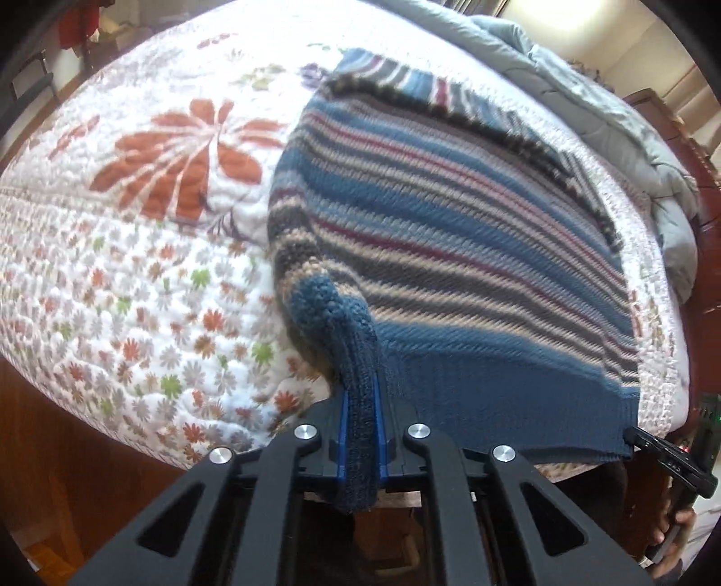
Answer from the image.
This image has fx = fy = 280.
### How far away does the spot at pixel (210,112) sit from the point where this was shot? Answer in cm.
The camera is 19.1cm from the spot at pixel (210,112).

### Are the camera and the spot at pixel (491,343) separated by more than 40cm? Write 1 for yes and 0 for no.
0

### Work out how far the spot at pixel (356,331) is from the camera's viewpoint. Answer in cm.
11.0cm from the camera.

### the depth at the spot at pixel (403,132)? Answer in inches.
Its depth is about 9.7in.

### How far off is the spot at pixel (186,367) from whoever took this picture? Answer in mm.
Looks like 135mm.

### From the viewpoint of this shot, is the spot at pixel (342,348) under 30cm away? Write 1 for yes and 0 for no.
1

